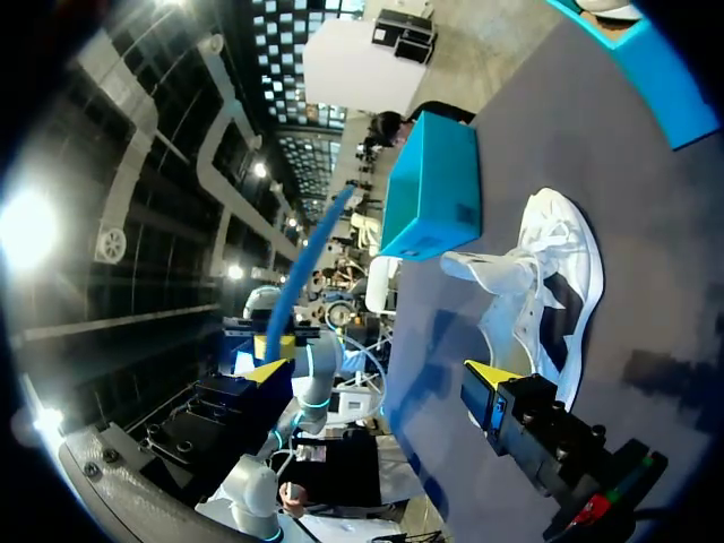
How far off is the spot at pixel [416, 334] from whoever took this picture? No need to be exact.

around 73 cm

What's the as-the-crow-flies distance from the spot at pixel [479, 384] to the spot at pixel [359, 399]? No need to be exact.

around 461 cm

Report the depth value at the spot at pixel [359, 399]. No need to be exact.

around 409 cm

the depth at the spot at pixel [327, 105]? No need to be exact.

around 494 cm

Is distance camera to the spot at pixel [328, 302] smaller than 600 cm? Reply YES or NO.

YES

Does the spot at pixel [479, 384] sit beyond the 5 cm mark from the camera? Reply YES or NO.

YES

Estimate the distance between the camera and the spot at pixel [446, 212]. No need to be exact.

around 44 cm

